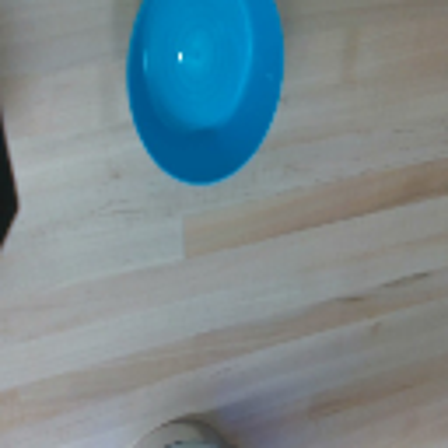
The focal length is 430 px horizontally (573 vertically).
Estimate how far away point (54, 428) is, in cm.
41.1
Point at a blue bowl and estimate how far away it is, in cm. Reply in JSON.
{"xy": [204, 85], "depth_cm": 33.4}
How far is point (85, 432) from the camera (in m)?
0.42
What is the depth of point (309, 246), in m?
0.42
